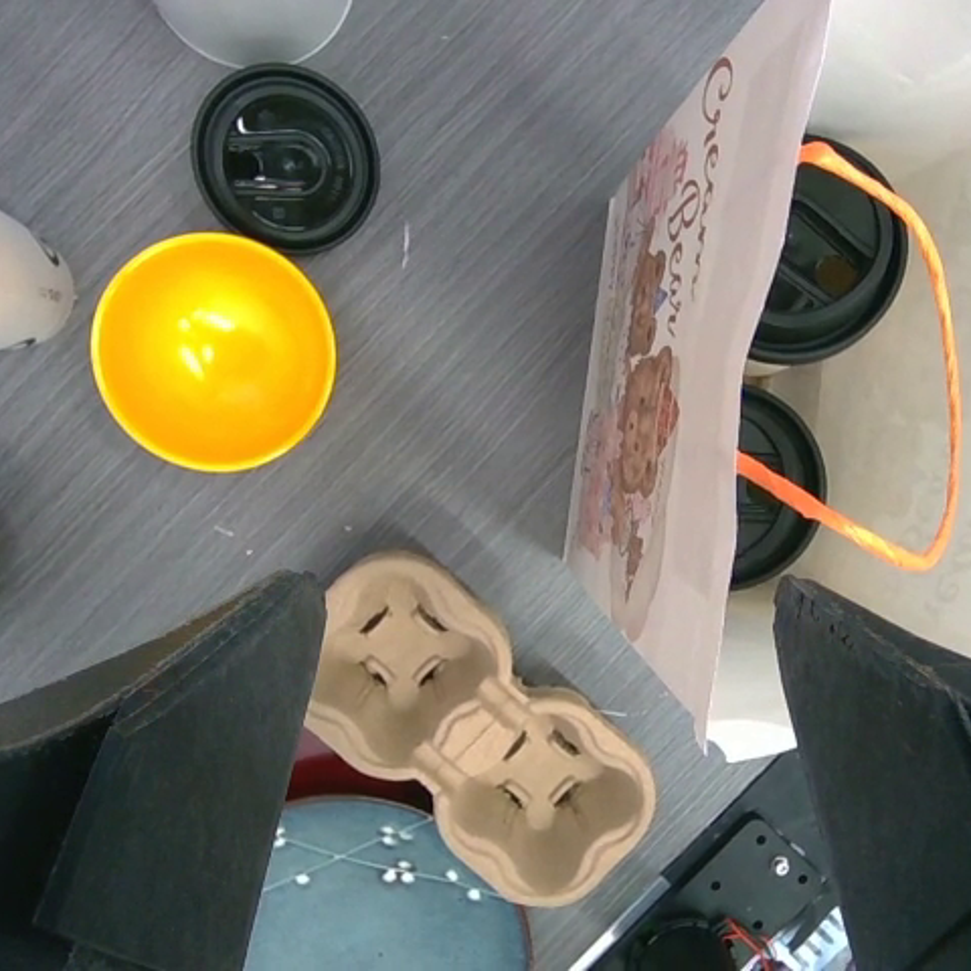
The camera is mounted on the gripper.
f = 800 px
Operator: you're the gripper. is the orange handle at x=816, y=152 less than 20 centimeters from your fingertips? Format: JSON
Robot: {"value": true}
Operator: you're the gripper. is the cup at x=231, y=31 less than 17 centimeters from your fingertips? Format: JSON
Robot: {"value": false}
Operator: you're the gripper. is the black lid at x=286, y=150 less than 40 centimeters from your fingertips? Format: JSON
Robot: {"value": true}
